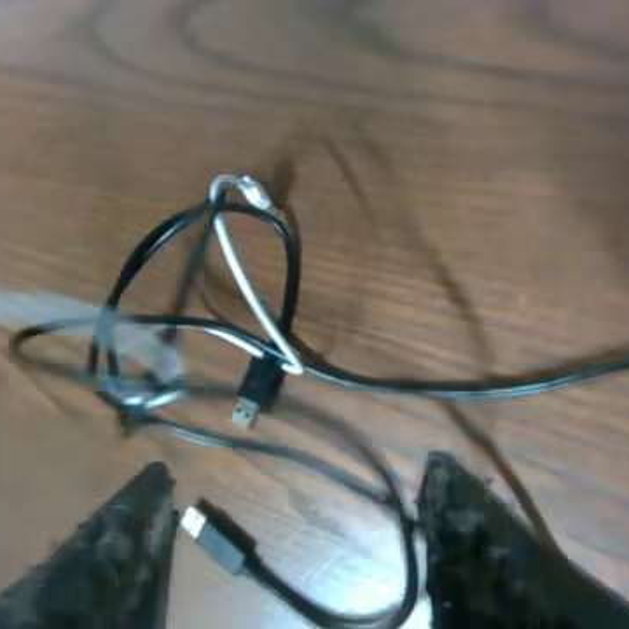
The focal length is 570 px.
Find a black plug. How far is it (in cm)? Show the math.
Position in the image: (262, 378)
Edges: (242, 427), (273, 356)
Size in pixels = sqrt((273 - 242)^2 + (427 - 356)^2) = 77 px
Physical size: about 3.9 cm
Distance = focal length * physical size / size in pixels = 570 * 3.9 / 77 = 28.9 cm
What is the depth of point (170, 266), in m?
0.321
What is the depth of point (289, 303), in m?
0.280
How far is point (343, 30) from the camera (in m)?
0.287
